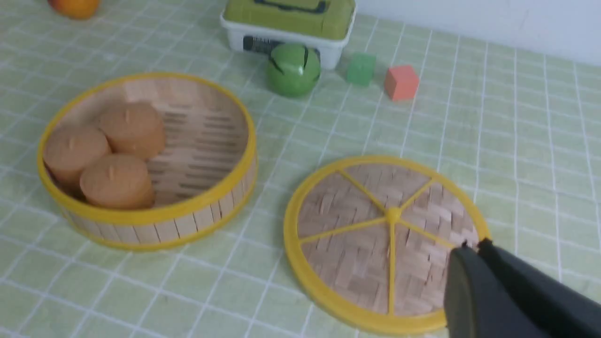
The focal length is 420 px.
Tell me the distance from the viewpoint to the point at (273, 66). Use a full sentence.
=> The distance from the camera to the point at (273, 66) comes out to 57.7 cm.
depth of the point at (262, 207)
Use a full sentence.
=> The point at (262, 207) lies at roughly 49.0 cm from the camera.
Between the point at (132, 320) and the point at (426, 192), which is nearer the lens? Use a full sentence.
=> For the point at (426, 192) versus the point at (132, 320), closer to the camera is the point at (132, 320).
